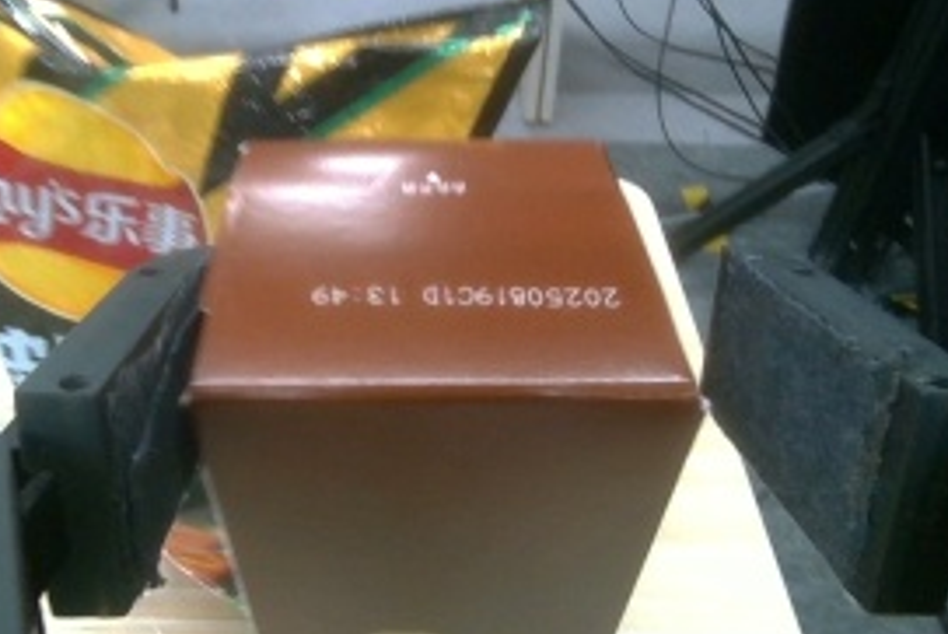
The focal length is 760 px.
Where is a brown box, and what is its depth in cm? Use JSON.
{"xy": [446, 408], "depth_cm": 7.7}
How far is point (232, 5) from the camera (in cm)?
219.5
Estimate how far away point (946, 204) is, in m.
1.062
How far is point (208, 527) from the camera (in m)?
0.187
